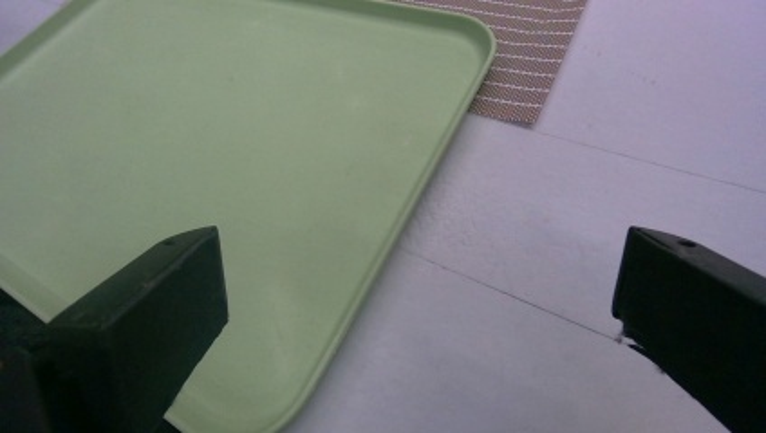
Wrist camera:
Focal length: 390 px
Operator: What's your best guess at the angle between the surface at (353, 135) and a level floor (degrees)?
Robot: 1 deg
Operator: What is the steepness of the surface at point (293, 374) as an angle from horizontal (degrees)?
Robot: 0 deg
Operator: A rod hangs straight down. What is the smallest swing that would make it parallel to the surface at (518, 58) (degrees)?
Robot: 87 deg
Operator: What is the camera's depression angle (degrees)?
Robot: 61 deg
